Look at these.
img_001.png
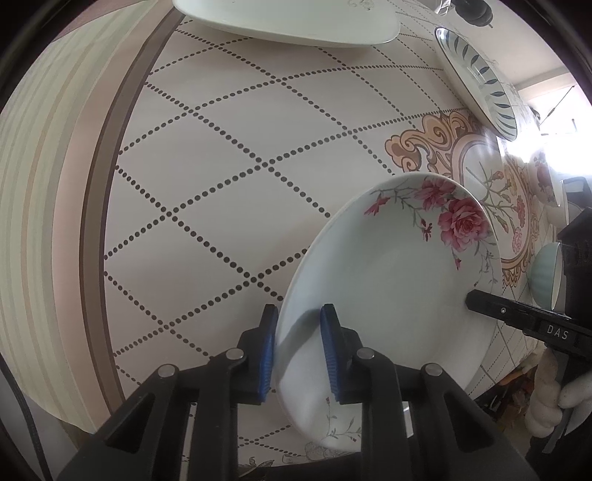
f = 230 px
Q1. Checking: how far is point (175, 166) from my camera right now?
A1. The depth is 11.2 centimetres.

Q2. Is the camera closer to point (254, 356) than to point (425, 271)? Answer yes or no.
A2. Yes

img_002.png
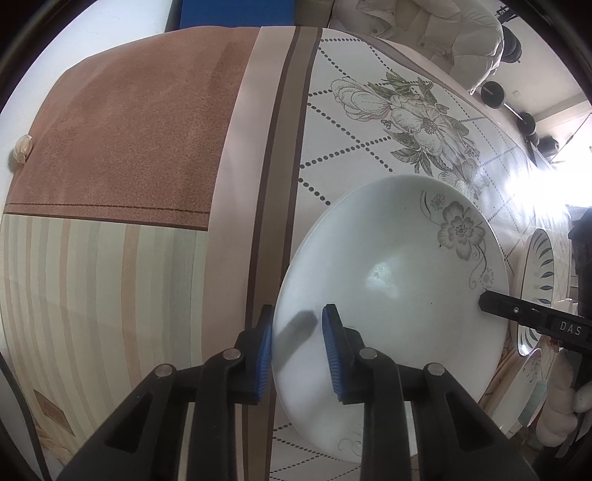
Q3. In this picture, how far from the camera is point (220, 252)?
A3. Roughly 14.2 centimetres.

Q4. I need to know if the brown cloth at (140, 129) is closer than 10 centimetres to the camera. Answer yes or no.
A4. No

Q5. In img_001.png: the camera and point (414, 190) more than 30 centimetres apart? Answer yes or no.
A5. No

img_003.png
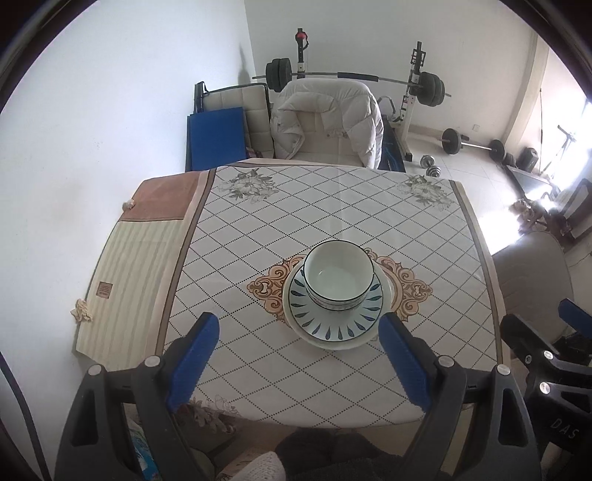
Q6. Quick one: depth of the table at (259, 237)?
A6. Looks like 56.0 centimetres.

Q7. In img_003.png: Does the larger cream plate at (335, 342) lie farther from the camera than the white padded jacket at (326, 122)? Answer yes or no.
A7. No

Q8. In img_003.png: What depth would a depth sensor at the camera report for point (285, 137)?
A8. Looks like 110.0 centimetres.

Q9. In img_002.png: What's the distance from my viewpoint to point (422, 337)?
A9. Roughly 15.7 centimetres.

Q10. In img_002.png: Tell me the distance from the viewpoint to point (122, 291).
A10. Maybe 12.9 centimetres.

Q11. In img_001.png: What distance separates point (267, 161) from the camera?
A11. About 12.5 centimetres from the camera.

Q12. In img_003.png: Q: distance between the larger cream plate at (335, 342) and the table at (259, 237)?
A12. It comes to 31.4 centimetres.

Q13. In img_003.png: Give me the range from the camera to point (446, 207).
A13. It's about 57.8 centimetres away.

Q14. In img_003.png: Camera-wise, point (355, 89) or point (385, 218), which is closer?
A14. Point (385, 218).

